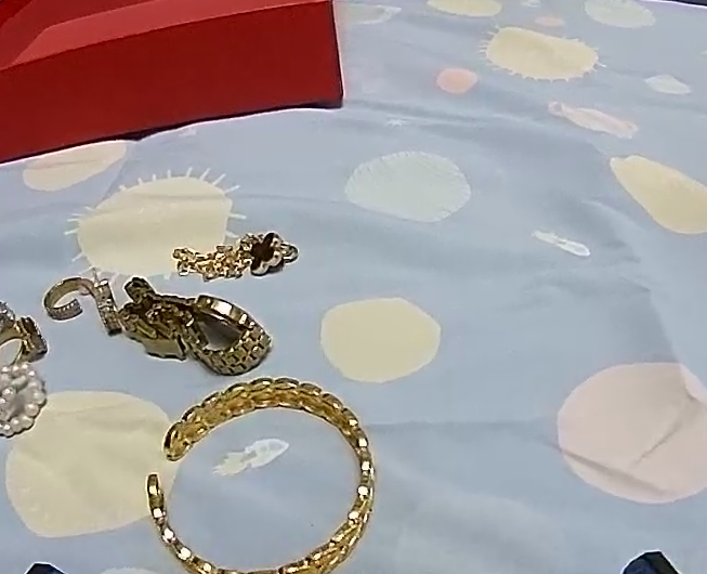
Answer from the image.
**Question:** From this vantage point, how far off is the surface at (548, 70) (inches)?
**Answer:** 12.7 inches

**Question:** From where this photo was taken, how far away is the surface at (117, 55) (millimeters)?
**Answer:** 271 millimeters

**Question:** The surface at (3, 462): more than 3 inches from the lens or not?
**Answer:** yes

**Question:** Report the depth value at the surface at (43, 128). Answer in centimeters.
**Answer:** 29.2 centimeters

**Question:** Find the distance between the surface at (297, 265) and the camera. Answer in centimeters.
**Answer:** 22.2 centimeters

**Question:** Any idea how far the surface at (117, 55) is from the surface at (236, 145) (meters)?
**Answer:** 0.070 meters

